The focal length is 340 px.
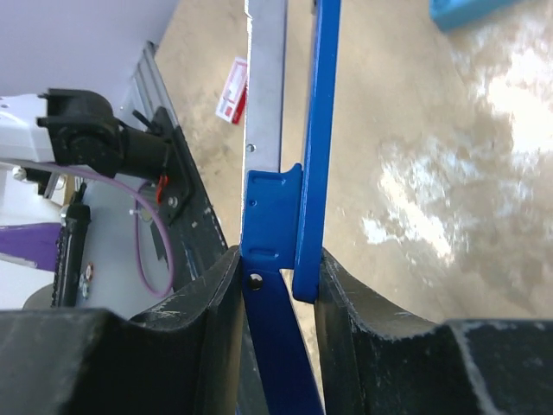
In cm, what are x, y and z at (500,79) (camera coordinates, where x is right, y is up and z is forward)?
(12.1, 7.4, 18.7)

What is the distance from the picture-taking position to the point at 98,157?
39.3 centimetres

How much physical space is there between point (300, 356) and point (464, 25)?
21.3cm

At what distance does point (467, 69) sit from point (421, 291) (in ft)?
0.444

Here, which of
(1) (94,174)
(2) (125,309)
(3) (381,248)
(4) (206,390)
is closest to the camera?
(4) (206,390)

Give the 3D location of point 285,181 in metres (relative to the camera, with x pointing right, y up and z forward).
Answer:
(0.001, 0.011, 0.123)

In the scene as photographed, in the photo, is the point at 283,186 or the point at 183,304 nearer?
the point at 183,304

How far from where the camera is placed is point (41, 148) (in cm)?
36.3

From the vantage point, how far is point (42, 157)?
0.370 metres

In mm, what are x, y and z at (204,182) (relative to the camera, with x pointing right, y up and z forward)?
(-96, 36, 412)

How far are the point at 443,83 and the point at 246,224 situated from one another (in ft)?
0.546

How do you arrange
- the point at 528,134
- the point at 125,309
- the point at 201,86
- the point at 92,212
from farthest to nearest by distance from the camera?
the point at 92,212 → the point at 125,309 → the point at 201,86 → the point at 528,134

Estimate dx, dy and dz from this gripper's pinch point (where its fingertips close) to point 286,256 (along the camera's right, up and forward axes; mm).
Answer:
(3, 2, -26)

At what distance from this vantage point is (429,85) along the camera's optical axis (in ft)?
0.713

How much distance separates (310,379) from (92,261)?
680 millimetres

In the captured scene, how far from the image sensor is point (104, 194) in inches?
26.90

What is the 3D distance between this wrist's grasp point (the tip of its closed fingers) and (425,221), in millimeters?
106

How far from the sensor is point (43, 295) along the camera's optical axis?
1262 millimetres

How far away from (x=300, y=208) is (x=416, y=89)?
15.3 centimetres

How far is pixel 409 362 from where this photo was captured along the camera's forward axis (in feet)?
0.155

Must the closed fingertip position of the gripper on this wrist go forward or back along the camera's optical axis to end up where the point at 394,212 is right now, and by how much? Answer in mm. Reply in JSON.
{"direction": "forward", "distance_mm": 74}

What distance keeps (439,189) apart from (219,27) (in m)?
0.377

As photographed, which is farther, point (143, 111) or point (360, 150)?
point (143, 111)

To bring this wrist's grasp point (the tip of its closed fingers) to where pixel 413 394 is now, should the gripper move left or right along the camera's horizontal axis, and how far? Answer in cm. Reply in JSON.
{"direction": "right", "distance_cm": 1.9}

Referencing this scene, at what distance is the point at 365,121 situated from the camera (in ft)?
0.821

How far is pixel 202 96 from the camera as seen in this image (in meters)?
0.448

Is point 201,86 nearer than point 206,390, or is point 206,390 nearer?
point 206,390
